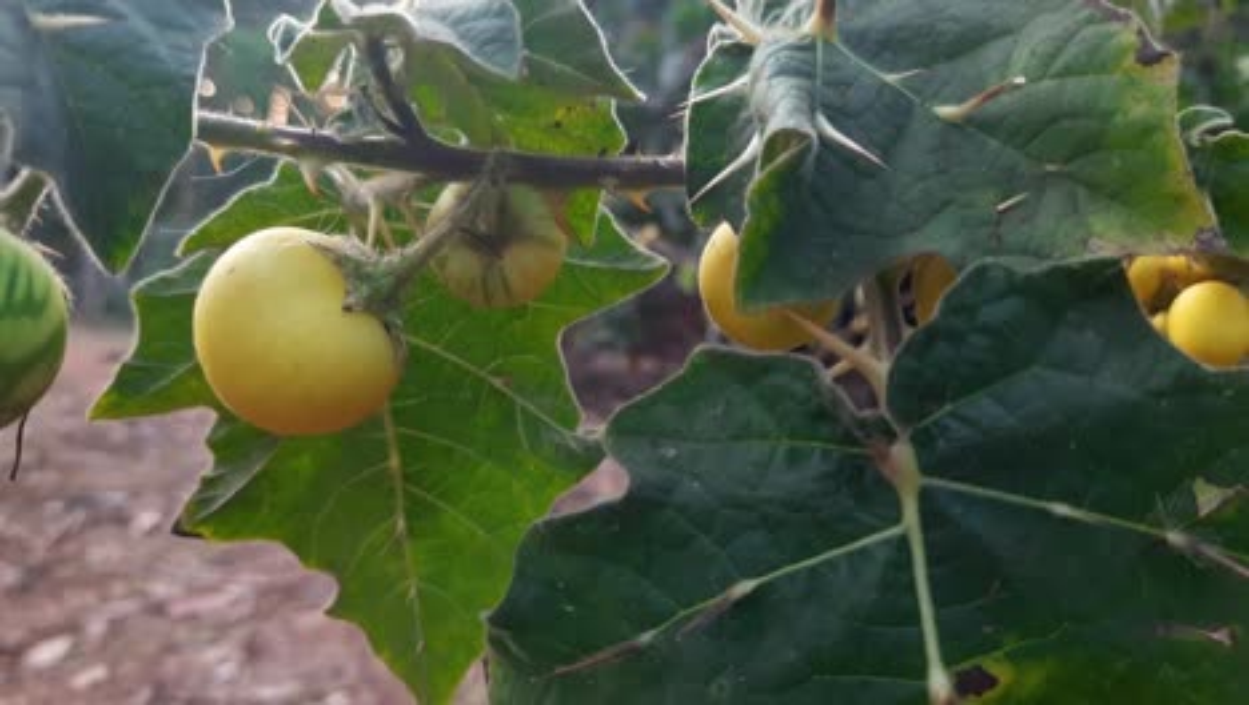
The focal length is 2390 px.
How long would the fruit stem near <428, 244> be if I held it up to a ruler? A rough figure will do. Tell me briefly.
The longest measurement of the fruit stem near <428, 244> is around 23 millimetres.
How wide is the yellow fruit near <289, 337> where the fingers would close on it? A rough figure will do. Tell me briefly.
For the yellow fruit near <289, 337>, the width is 27 millimetres.
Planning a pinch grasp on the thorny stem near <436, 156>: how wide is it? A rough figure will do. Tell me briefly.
In reality, the thorny stem near <436, 156> is 4 millimetres wide.
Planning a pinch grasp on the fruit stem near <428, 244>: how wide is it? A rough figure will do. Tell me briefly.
Measured across, the fruit stem near <428, 244> comes to 3 millimetres.
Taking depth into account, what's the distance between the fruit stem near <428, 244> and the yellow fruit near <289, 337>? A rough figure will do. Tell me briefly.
The distance from the fruit stem near <428, 244> to the yellow fruit near <289, 337> is 26 millimetres.
